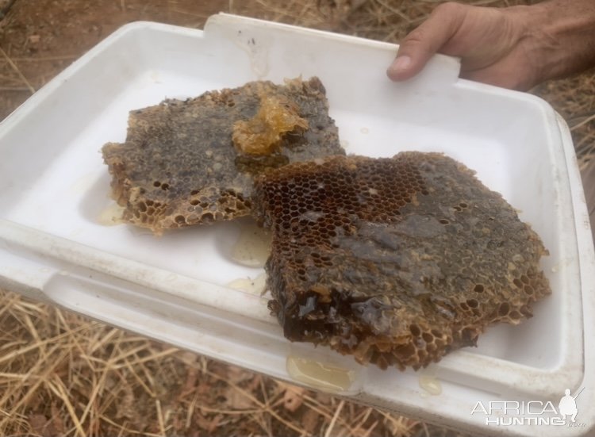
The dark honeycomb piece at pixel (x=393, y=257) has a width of 0.175 m.
